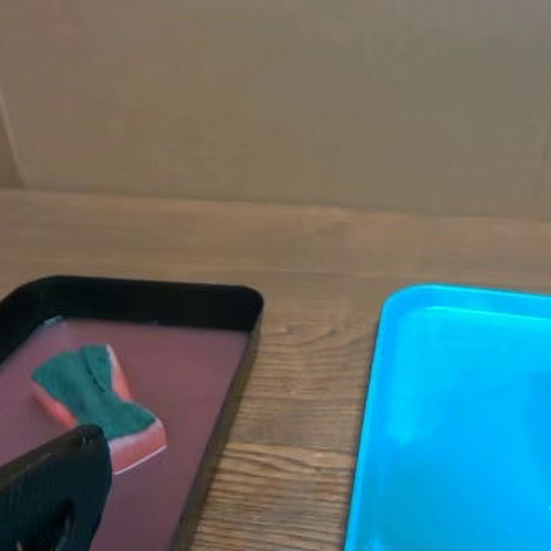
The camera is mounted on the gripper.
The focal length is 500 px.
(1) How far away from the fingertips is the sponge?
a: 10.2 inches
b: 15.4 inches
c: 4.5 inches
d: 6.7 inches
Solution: a: 10.2 inches
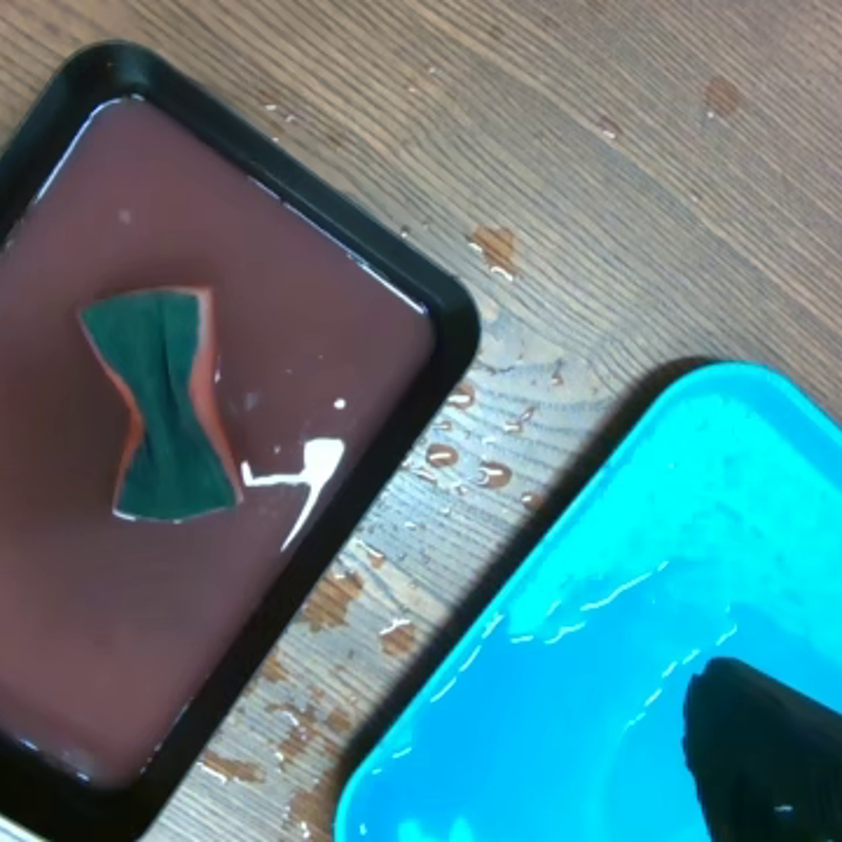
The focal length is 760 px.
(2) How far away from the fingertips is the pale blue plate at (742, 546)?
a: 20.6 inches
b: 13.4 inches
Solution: b: 13.4 inches
